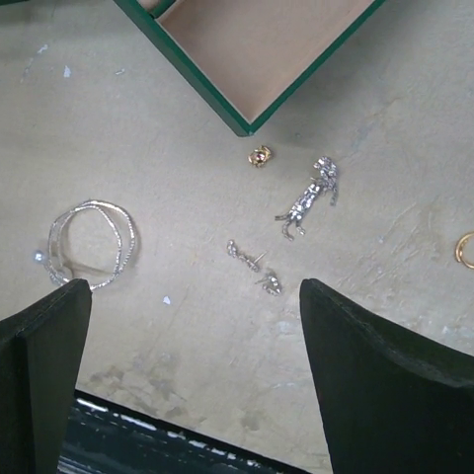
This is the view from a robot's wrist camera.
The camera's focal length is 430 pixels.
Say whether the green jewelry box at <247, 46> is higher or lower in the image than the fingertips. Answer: higher
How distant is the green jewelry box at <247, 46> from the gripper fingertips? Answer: 4.6 in
